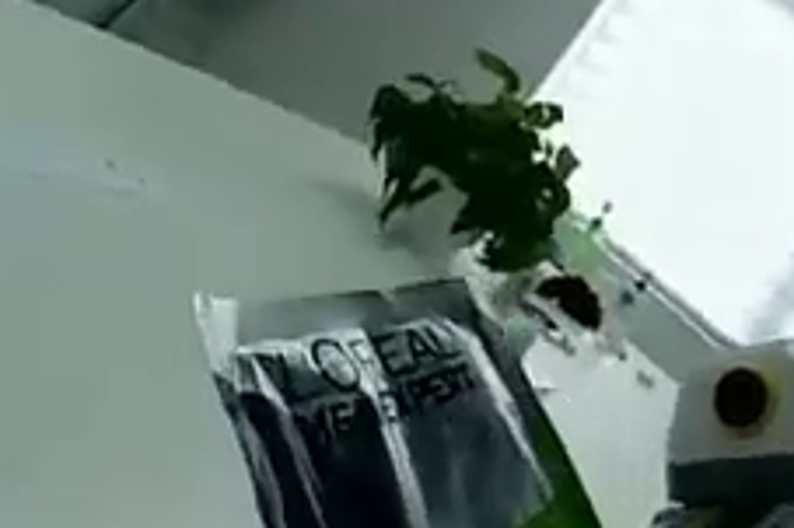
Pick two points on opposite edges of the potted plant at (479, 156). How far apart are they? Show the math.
True size ≈ 34.8 cm
Edges: (373, 109), (568, 195)
Apparent size = √((568 − 373)² + (195 − 109)²) = 213 px
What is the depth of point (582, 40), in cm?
255.5
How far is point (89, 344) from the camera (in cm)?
41.0
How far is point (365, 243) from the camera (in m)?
1.037
